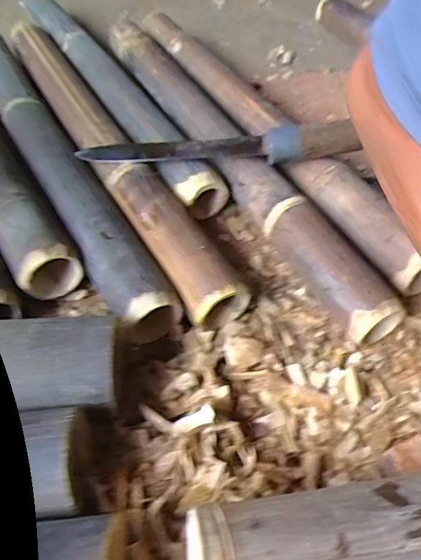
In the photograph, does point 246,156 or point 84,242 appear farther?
point 246,156

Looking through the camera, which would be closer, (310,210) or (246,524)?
(246,524)

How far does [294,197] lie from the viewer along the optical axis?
1.633 ft

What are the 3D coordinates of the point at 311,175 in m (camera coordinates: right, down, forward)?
(0.114, -0.119, 0.539)

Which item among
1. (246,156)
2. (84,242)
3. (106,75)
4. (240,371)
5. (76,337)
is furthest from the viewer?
(106,75)

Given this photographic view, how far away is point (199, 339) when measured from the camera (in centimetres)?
44.5

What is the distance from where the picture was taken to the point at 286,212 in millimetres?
489

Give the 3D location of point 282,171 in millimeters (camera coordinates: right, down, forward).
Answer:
(83, -125, 548)

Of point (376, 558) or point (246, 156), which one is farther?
point (246, 156)

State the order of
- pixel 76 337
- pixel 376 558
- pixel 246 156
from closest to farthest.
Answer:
pixel 376 558, pixel 76 337, pixel 246 156

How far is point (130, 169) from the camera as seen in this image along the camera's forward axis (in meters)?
0.53

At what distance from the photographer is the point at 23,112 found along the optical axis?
2.077 ft

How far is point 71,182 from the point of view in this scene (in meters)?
0.52

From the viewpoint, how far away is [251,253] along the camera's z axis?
1.740 feet

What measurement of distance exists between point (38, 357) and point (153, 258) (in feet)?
0.51

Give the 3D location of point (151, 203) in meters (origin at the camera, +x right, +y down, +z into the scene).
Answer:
(-0.061, -0.079, 0.491)

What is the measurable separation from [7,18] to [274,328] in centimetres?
100.9

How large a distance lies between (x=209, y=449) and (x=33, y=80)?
622 millimetres

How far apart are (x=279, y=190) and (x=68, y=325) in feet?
0.86

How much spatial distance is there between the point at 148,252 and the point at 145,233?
29mm

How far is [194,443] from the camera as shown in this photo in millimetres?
376

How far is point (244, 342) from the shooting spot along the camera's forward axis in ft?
1.42

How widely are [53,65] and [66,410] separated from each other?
55.6cm
